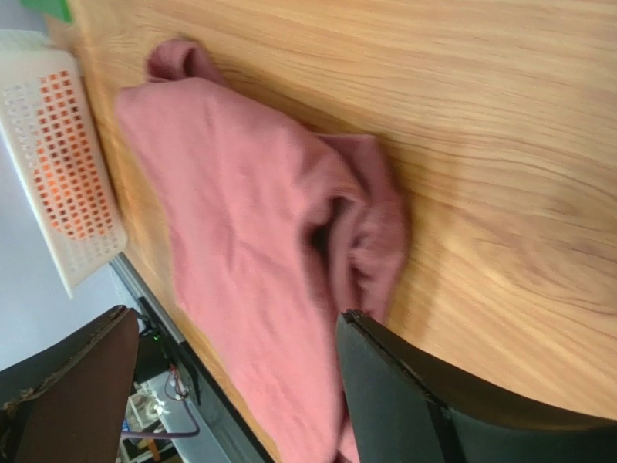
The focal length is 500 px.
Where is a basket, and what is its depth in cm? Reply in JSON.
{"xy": [28, 71], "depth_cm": 53.4}
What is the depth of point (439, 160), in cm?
16.8
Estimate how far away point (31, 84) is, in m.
0.541
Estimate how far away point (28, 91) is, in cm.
54.2
